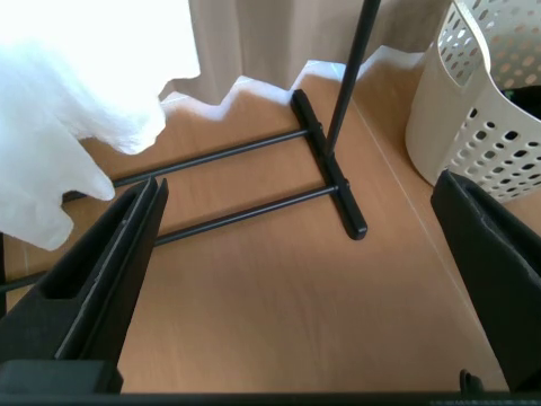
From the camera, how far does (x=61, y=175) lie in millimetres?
468

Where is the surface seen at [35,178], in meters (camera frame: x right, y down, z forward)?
(-0.278, -0.029, 0.440)

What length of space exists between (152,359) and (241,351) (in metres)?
0.17

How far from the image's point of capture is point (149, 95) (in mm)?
532

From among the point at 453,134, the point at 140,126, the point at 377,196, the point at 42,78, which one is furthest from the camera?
the point at 377,196

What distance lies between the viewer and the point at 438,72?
632mm

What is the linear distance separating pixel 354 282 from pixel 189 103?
596 millimetres

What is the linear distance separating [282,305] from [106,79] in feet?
1.67

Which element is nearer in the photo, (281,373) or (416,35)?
(281,373)

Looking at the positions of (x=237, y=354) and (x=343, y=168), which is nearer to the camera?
(x=237, y=354)

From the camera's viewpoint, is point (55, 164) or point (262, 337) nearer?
point (55, 164)

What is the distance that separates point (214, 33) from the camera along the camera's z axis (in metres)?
0.76

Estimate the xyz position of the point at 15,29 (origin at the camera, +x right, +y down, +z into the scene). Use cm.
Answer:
(-24.5, -16.7, 35.6)

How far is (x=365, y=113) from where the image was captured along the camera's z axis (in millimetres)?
950

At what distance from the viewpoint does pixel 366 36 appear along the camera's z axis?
528 mm

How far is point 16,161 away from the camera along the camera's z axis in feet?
1.33

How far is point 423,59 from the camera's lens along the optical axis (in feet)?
3.36

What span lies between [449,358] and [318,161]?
1.599ft

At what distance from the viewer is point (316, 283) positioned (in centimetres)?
76.0

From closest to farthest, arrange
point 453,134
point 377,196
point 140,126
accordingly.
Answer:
point 140,126 < point 453,134 < point 377,196

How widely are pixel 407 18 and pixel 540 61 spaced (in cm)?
31.6

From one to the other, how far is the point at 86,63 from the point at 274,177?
50.0 cm

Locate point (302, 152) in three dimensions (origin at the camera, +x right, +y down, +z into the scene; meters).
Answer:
(0.079, -0.122, 0.893)
